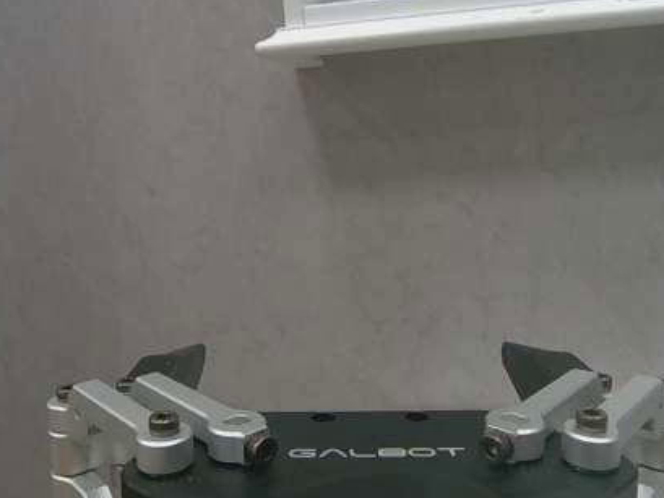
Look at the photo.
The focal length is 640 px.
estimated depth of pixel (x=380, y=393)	26.8 in
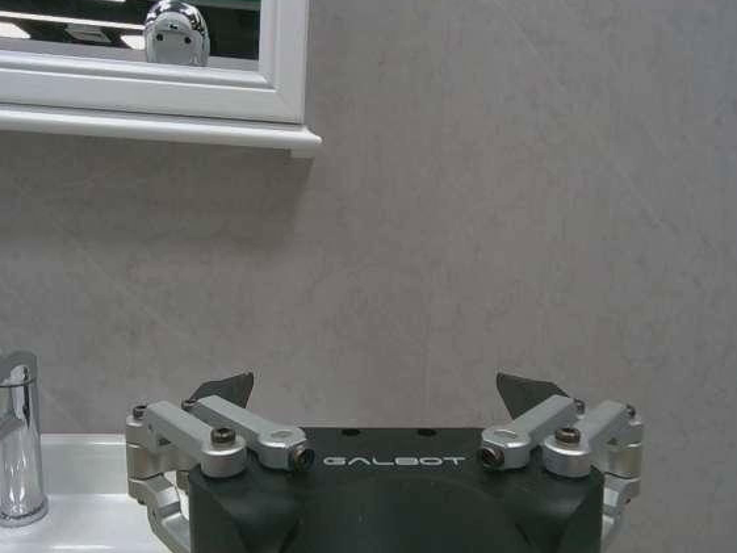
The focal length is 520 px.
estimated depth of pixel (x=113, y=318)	24.2 in
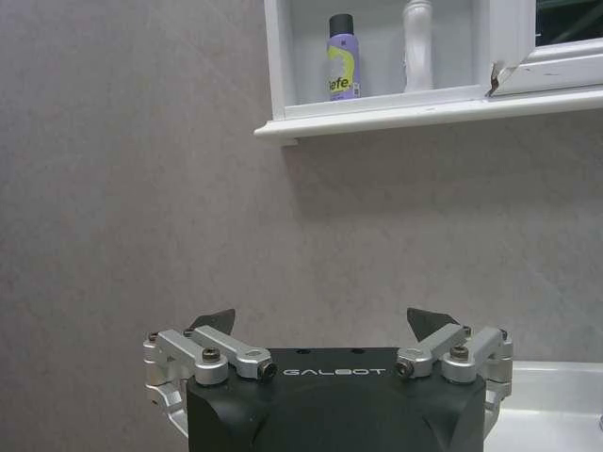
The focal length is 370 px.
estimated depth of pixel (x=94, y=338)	28.7 in
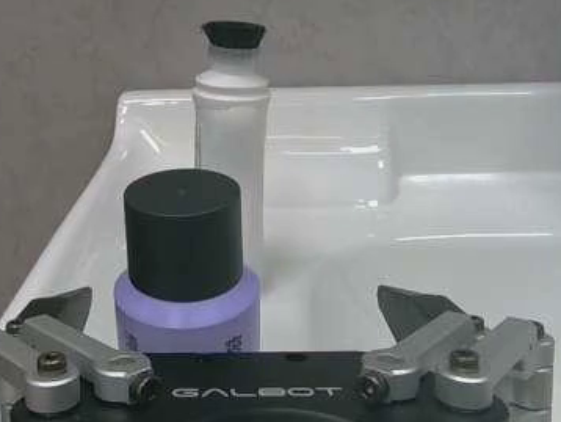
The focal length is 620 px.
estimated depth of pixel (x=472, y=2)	18.4 in
